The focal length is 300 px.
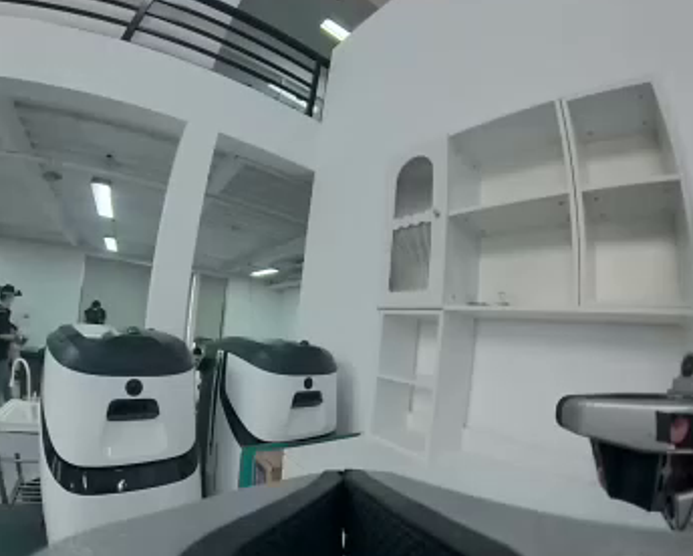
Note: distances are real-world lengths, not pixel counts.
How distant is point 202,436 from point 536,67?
2.322m

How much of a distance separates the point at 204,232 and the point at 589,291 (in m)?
4.902

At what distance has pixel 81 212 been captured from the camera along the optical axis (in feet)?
11.291

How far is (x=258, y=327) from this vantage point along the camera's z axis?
7297 mm

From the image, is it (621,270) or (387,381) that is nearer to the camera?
(621,270)

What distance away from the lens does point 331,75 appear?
2.596 meters

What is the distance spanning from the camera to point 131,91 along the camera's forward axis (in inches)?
60.64

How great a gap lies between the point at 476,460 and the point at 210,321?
23.473ft

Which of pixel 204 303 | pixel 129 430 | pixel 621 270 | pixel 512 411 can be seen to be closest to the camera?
pixel 621 270

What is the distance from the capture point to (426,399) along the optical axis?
1195 mm

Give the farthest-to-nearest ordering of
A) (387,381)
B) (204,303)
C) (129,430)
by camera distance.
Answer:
(204,303)
(387,381)
(129,430)

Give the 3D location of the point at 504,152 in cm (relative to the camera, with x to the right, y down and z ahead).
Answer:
(61.3, -50.7, 109.7)

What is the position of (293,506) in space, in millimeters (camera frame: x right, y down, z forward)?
(-15, 62, 68)

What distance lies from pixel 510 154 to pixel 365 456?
1244mm

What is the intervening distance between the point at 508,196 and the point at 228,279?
7.057 m

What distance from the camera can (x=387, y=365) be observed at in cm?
117.4

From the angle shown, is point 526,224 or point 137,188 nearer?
point 526,224

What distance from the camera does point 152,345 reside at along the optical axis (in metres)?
0.893

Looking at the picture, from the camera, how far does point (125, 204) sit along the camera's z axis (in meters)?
3.299

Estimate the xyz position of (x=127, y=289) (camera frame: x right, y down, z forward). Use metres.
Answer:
(-4.412, 0.119, 5.405)

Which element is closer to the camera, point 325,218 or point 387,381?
point 387,381

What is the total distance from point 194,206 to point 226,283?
230.64 inches

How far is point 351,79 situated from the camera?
7.483ft
